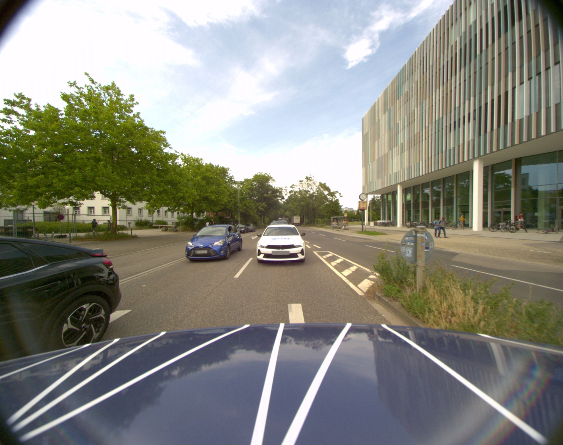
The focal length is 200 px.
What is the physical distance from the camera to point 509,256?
356 inches

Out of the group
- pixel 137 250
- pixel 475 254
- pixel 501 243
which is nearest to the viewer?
pixel 475 254

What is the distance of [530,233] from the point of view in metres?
17.8

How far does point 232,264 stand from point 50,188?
512 inches

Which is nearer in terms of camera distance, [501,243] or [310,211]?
[501,243]

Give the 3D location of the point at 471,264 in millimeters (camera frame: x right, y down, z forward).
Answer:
(7224, 1531, 7552)

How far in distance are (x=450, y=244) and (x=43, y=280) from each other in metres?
17.8

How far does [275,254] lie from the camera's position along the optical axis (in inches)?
277

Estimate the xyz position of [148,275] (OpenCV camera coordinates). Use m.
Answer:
(-4.55, 1.72, 6.70)

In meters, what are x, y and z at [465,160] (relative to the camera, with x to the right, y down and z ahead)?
(21.02, -7.41, 22.76)

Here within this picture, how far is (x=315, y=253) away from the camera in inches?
394

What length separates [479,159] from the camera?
2166 cm

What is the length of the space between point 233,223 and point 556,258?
45405 mm

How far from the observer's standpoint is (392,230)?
95.3 ft

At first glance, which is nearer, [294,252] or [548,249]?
[294,252]

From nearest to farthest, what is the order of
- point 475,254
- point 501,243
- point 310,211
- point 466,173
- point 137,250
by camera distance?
point 475,254, point 137,250, point 501,243, point 466,173, point 310,211

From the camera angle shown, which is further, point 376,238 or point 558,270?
point 376,238

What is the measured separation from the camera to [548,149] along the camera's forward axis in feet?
62.0

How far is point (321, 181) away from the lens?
6323 cm

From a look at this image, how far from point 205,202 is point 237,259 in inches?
817

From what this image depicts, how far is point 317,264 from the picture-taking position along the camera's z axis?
7.58 m

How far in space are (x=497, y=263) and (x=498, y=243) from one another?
7606mm

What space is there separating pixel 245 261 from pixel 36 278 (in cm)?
647
